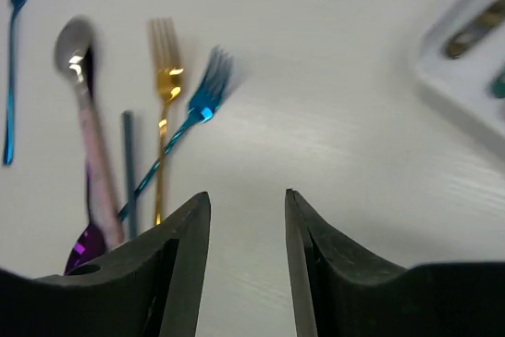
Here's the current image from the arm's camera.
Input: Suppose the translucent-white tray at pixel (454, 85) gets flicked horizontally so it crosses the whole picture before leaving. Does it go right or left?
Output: Left
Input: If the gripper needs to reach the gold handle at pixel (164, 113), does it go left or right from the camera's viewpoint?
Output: Left
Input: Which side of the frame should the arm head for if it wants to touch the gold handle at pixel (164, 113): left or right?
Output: Left
